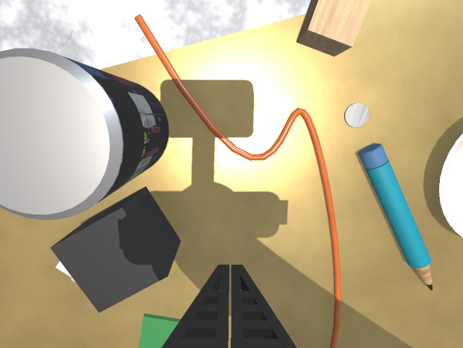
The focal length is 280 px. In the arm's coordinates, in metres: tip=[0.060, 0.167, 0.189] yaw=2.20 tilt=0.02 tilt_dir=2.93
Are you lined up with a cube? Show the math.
Cube: pixel (120, 250)
Spot straight below the gripper: (228, 192)
Gap right in the image ≈ -0.071 m
Gap up in the image ≈ -0.025 m
Image right, in the arm's axes = (cos(yaw), sin(yaw)) = (cos(2.20), sin(2.20)) = (-0.589, 0.808)
Image up, in the arm's axes = (-sin(yaw), cos(yaw)) = (-0.808, -0.589)
Move = gap right * image right + gap up * image up = -0.071 * (-0.589, 0.808) + (-0.025) * (-0.808, -0.589) = (0.062, -0.043) m
New position = tip + move = (0.060, 0.167) + (0.062, -0.043) = (0.122, 0.124) m
Distance to move = sqrt(0.062^2 + (-0.043)^2) = 0.075 m
Lined up (within 0.02 m)? 0.075 >= 0.02, so no
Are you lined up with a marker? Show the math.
Marker: pixel (396, 210)
Spot straight below the gripper: (228, 192)
Gap right in the image ≈ 0.135 m
Gap up in the image ≈ -0.009 m
Image right, in the arm's axes = (cos(yaw), sin(yaw)) = (cos(2.20), sin(2.20)) = (-0.589, 0.808)
Image up, in the arm's axes = (-sin(yaw), cos(yaw)) = (-0.808, -0.589)
Move = gap right * image right + gap up * image up = 0.135 * (-0.589, 0.808) + (-0.009) * (-0.808, -0.589) = (-0.072, 0.114) m
New position = tip + move = (0.060, 0.167) + (-0.072, 0.114) = (-0.012, 0.281) m
Distance to move = sqrt((-0.072)^2 + 0.114^2) = 0.135 m
Lined up (within 0.02 m)? 0.135 >= 0.02, so no
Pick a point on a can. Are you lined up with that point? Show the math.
Can: pixel (71, 133)
Spot straight below the gripper: (228, 192)
Gap right in the image ≈ -0.067 m
Gap up in the image ≈ 0.056 m
Image right, in the arm's axes = (cos(yaw), sin(yaw)) = (cos(2.20), sin(2.20)) = (-0.589, 0.808)
Image up, in the arm's axes = (-sin(yaw), cos(yaw)) = (-0.808, -0.589)
Move = gap right * image right + gap up * image up = -0.067 * (-0.589, 0.808) + 0.056 * (-0.808, -0.589) = (-0.006, -0.087) m
New position = tip + move = (0.060, 0.167) + (-0.006, -0.087) = (0.054, 0.080) m
Distance to move = sqrt((-0.006)^2 + (-0.087)^2) = 0.087 m
Lined up (within 0.02 m)? 0.087 >= 0.02, so no
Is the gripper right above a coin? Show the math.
Coin: pixel (357, 114)
Spot straight below the gripper: (228, 192)
Gap right in the image ≈ 0.103 m
Gap up in the image ≈ 0.065 m
Image right, in the arm's axes = (cos(yaw), sin(yaw)) = (cos(2.20), sin(2.20)) = (-0.589, 0.808)
Image up, in the arm's axes = (-sin(yaw), cos(yaw)) = (-0.808, -0.589)
Move = gap right * image right + gap up * image up = 0.103 * (-0.589, 0.808) + 0.065 * (-0.808, -0.589) = (-0.113, 0.045) m
New position = tip + move = (0.060, 0.167) + (-0.113, 0.045) = (-0.053, 0.212) m
Distance to move = sqrt((-0.113)^2 + 0.045^2) = 0.122 m
Lined up (within 0.02 m)? 0.122 >= 0.02, so no
